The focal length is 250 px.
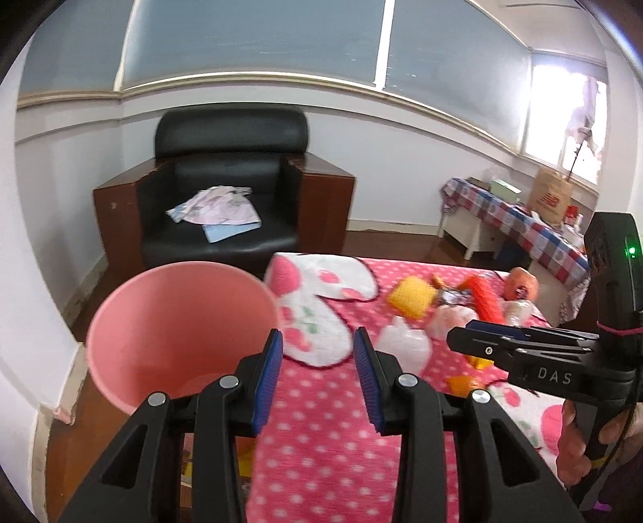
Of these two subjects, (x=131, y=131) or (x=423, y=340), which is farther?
(x=131, y=131)

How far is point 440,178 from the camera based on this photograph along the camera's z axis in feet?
5.487

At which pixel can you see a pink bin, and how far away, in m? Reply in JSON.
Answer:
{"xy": [181, 330], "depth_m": 0.318}

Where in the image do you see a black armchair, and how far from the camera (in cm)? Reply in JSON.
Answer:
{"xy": [225, 193], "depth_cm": 90.4}

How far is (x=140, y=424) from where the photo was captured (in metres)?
0.050

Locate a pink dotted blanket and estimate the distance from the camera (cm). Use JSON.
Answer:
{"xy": [322, 435], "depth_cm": 17.9}

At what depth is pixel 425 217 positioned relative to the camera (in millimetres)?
1859

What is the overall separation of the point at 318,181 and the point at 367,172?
3.058ft

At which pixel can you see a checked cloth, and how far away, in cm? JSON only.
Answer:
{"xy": [510, 217], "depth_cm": 120.3}

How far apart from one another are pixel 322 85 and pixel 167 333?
1.418m

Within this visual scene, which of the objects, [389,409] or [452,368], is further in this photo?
[452,368]

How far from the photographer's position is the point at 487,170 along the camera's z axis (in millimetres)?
1699

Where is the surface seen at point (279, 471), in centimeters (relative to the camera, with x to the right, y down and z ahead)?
(-3.1, 15.1, 14.3)

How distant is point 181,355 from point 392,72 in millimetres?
1728

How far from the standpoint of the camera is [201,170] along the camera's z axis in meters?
1.010

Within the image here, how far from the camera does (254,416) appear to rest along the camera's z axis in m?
0.065

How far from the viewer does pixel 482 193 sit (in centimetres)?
141.7

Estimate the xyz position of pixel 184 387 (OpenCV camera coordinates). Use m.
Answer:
(-0.224, 0.188, 0.335)

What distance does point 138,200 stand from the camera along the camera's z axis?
616mm

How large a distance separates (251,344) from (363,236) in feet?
4.952

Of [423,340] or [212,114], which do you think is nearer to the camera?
[423,340]

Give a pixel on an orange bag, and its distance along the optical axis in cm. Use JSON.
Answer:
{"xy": [523, 284], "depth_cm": 34.2}
